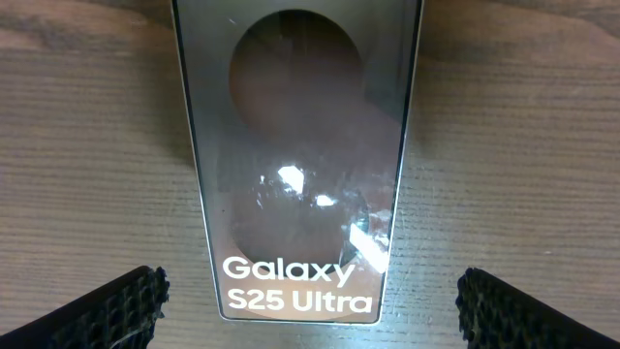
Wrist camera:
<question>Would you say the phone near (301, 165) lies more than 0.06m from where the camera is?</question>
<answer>Yes</answer>
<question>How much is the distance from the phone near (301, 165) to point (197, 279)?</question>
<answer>Roughly 0.083m</answer>
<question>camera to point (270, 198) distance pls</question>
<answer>Roughly 0.123m</answer>
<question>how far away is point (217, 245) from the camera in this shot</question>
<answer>Roughly 0.133m</answer>
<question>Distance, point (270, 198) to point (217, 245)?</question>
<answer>Roughly 0.033m</answer>
